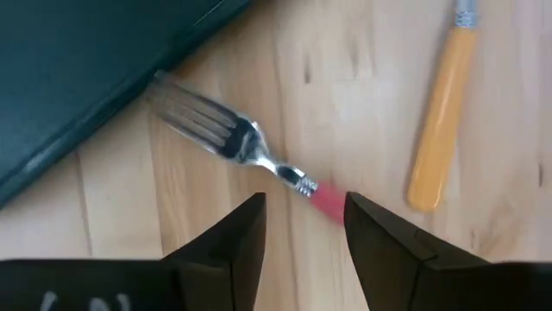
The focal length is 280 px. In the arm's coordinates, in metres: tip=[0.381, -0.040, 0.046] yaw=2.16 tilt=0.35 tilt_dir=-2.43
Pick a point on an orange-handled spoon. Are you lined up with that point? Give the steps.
Orange-handled spoon: at (440, 112)
Where the gripper would land: (302, 191)
Error right in the image ≈ 0.072 m
Error up in the image ≈ 0.041 m
Image right, in the arm's axes = (cos(yaw), sin(yaw)) = (cos(2.16), sin(2.16)) = (-0.556, 0.831)
Image up, in the arm's axes = (-sin(yaw), cos(yaw)) = (-0.831, -0.556)
Move = error right × image right + error up × image up = 0.072 × (-0.556, 0.831) + 0.041 × (-0.831, -0.556) = (-0.074, 0.037) m
New position = tip + move = (0.381, -0.040) + (-0.074, 0.037) = (0.307, -0.003) m
Distance to move = √((-0.074)² + 0.037²) = 0.083 m
Lined up (within 0.02 m)? 0.083 ≥ 0.02, so no
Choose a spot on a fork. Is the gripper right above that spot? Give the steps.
Fork: at (241, 148)
Where the gripper would land: (302, 191)
Error right in the image ≈ -0.032 m
Error up in the image ≈ 0.023 m
Image right, in the arm's axes = (cos(yaw), sin(yaw)) = (cos(2.16), sin(2.16)) = (-0.556, 0.831)
Image up, in the arm's axes = (-sin(yaw), cos(yaw)) = (-0.831, -0.556)
Move = error right × image right + error up × image up = -0.032 × (-0.556, 0.831) + 0.023 × (-0.831, -0.556) = (-0.001, -0.039) m
New position = tip + move = (0.381, -0.040) + (-0.001, -0.039) = (0.380, -0.079) m
Distance to move = √((-0.001)² + (-0.039)²) = 0.039 m
Lined up (within 0.02 m)? 0.039 ≥ 0.02, so no
